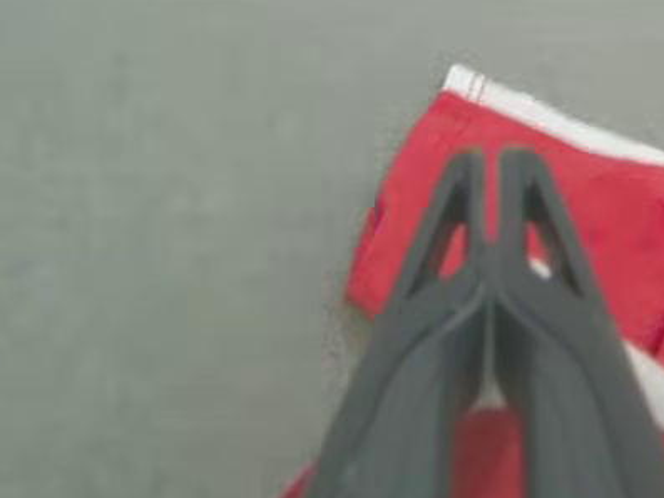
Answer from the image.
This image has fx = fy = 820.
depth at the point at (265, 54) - 13.9 inches.
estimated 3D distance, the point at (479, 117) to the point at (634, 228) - 3.1 inches.
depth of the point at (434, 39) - 15.1 inches.
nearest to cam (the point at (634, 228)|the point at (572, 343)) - The point at (572, 343).
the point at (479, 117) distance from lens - 13.0 inches.
